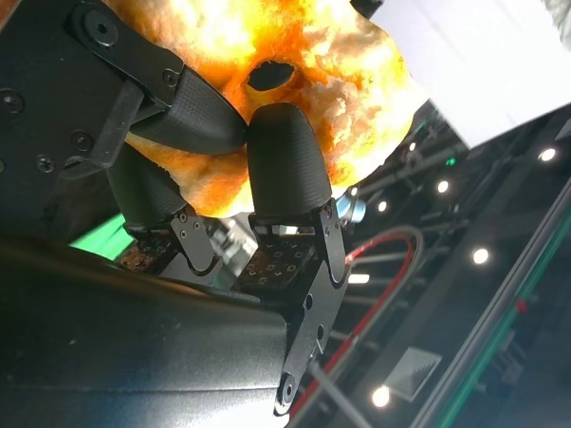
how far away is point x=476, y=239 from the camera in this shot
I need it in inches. 146.8 in
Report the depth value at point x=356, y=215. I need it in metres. 1.253 m
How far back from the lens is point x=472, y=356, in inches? 98.5 in
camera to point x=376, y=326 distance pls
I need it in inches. 157.7 in
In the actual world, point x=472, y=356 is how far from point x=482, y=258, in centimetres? 121.8 cm
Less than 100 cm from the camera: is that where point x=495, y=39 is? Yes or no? No
